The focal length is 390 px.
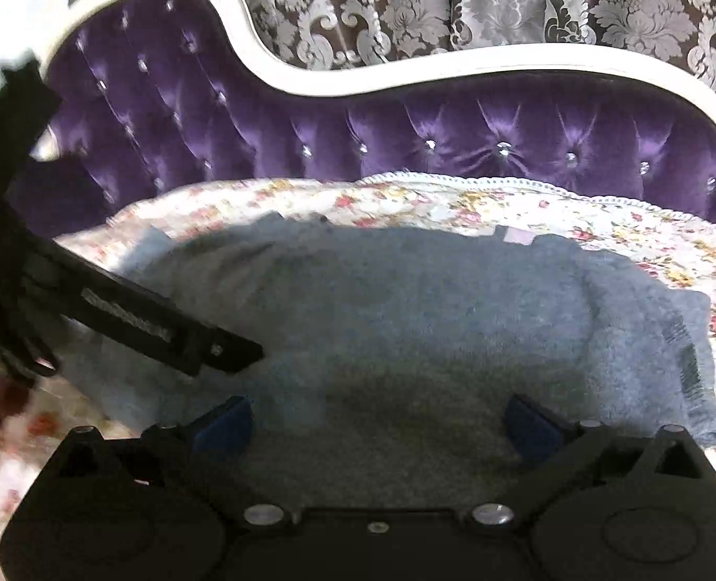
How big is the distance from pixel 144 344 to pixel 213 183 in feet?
1.451

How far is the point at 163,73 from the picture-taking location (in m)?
0.535

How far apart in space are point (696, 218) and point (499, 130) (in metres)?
0.258

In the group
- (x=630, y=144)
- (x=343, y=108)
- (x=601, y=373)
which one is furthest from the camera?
(x=343, y=108)

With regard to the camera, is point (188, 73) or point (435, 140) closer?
point (435, 140)

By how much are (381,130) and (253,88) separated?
0.773 feet

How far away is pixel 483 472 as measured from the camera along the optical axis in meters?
0.113

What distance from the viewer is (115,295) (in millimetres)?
111

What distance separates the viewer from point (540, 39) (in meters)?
0.377

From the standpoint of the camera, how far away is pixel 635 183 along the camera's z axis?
0.360 m

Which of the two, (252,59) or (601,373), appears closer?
(601,373)

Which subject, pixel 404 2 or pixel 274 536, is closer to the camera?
pixel 274 536

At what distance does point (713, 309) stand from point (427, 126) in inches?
15.10

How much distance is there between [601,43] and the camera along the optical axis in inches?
14.37

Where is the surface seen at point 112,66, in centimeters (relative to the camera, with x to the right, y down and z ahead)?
(-45.1, -41.2, 51.3)

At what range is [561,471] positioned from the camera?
0.208ft

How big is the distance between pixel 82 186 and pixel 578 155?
0.774 meters

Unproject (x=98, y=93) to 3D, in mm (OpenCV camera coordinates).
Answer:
(-478, -366, 524)

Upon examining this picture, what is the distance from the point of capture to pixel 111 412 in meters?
0.158

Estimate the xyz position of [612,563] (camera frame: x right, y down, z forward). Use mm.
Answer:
(35, 38, 35)

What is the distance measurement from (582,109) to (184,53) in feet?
2.009

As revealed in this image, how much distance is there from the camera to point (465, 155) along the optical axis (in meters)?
0.442

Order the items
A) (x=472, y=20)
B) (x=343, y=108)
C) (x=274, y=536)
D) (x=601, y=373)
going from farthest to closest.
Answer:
(x=343, y=108) → (x=472, y=20) → (x=601, y=373) → (x=274, y=536)
